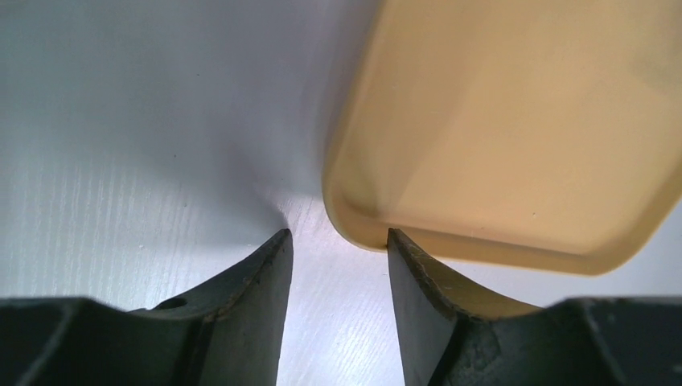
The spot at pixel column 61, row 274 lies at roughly 13.1 centimeters from the camera.
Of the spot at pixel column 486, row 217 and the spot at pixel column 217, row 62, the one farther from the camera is the spot at pixel column 486, row 217.
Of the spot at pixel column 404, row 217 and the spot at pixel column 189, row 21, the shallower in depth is the spot at pixel column 189, row 21.
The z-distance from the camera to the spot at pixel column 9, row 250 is 12.1 centimeters.
